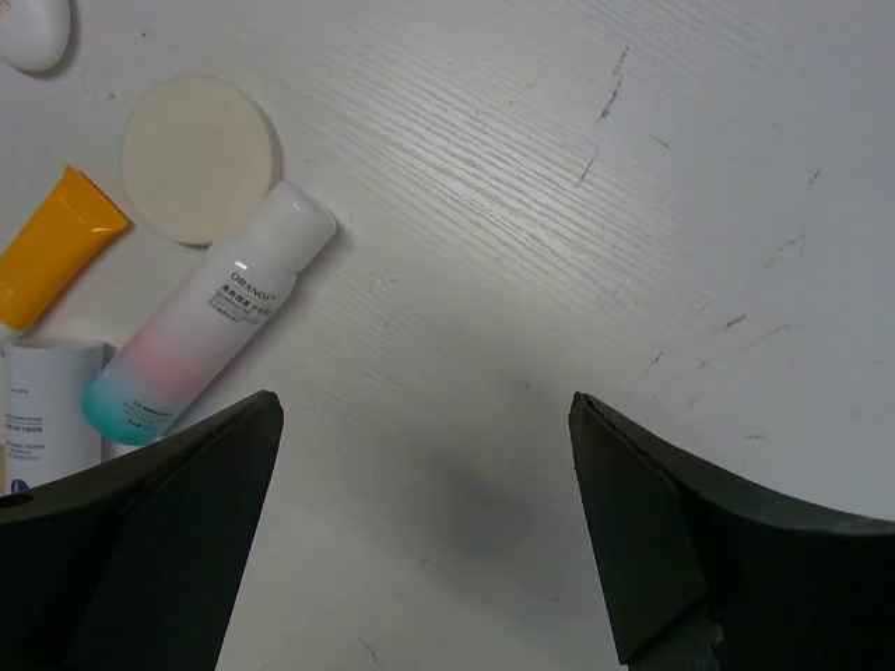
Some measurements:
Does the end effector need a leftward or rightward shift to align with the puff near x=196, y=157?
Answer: left
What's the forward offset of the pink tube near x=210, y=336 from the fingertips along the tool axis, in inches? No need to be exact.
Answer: 4 in
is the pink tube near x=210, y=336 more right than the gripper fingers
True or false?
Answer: false
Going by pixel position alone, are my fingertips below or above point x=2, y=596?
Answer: above
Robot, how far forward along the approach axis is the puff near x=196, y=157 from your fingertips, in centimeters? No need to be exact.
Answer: 17 cm
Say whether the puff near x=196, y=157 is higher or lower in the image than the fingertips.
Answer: higher
